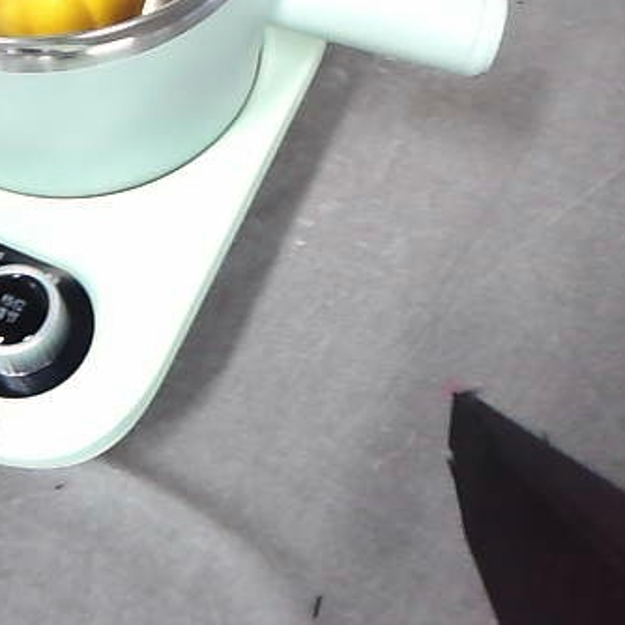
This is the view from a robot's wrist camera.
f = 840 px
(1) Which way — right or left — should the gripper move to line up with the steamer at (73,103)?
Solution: left
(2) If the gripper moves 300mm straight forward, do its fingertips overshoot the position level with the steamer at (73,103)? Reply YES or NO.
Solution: YES
